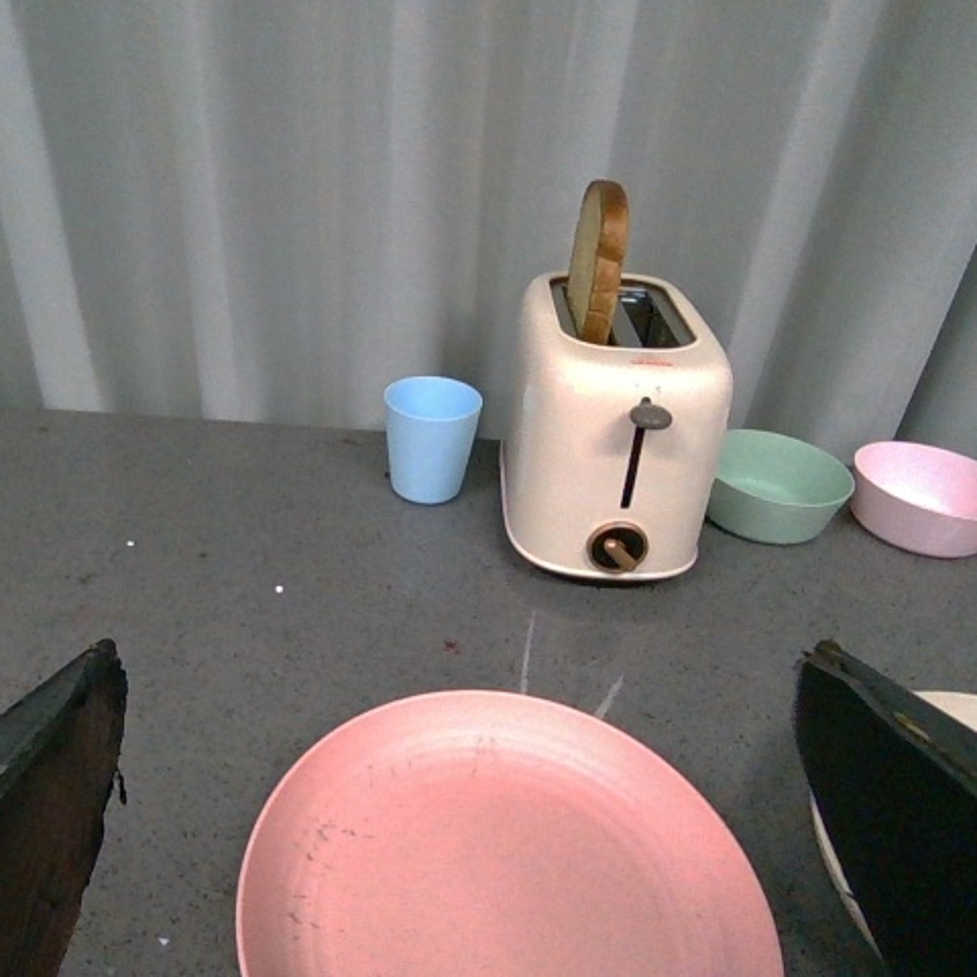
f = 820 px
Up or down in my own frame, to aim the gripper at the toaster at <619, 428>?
down

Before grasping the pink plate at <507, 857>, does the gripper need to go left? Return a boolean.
False

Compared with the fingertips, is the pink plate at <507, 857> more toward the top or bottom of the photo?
Bottom

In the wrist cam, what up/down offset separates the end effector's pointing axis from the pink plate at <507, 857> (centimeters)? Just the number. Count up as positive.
-27.8

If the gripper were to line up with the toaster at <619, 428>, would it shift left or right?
right

